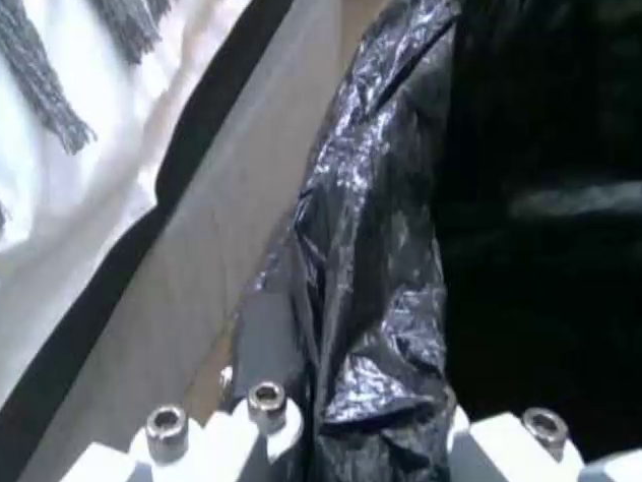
### Pixel <414, 4> or pixel <174, 228>, which one's closer?
Pixel <414, 4>

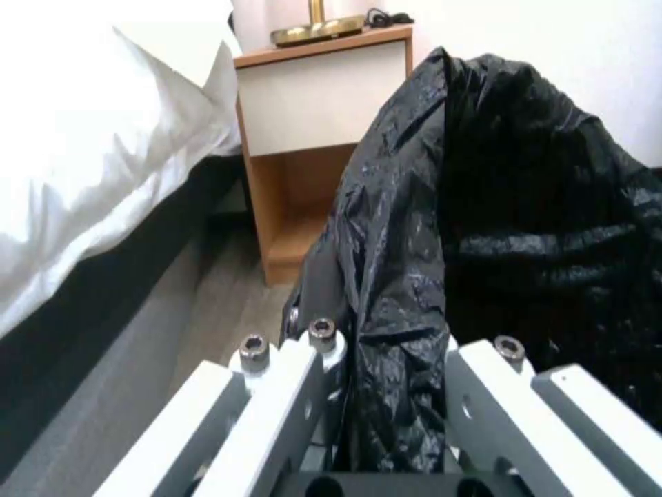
### Pixel <634, 247> or pixel <145, 327>, which one's closer?
Pixel <634, 247>

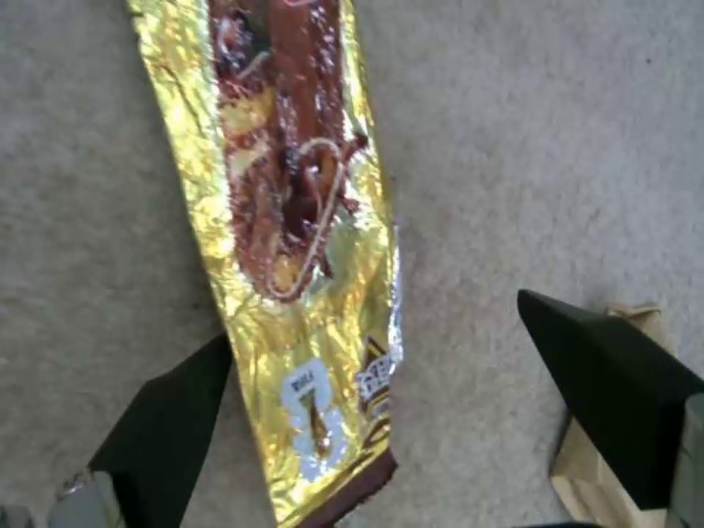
### Pixel <408, 367> or pixel <514, 217>, which one's closer?
Pixel <408, 367>

